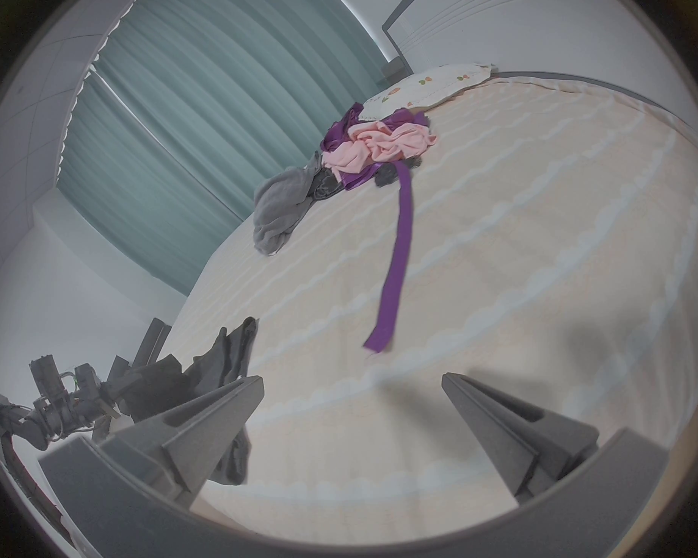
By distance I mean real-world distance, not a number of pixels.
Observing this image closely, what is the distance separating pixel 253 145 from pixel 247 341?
1567 mm

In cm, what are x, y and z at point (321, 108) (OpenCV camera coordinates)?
(-19.5, -120.8, 112.4)

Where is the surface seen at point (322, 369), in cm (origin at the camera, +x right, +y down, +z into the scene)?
(-2.4, 8.3, 16.8)

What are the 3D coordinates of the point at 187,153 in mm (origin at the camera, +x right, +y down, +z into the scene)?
(-1310, -1023, 1137)

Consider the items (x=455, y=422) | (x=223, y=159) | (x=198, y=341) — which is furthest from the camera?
(x=223, y=159)

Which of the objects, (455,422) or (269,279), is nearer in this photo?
(455,422)

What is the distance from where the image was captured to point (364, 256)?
22.9cm

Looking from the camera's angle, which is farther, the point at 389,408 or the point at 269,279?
the point at 269,279

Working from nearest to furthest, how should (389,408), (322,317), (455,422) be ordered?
1. (455,422)
2. (389,408)
3. (322,317)

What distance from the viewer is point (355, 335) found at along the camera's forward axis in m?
0.170

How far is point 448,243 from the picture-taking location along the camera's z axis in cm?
16.8

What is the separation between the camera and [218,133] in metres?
1.105

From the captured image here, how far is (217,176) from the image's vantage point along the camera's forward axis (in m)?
1.326

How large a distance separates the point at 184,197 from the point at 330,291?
6.617 ft

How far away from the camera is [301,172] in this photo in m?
0.445

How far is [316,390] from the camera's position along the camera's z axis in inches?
6.21

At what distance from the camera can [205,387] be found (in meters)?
0.257

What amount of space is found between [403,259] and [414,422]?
13.9 centimetres

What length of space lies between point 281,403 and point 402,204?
26.8 centimetres

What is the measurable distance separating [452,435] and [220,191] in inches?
77.11

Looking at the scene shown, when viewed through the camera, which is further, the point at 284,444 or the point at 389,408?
the point at 284,444

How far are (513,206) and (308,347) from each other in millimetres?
244

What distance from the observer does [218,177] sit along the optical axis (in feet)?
4.383
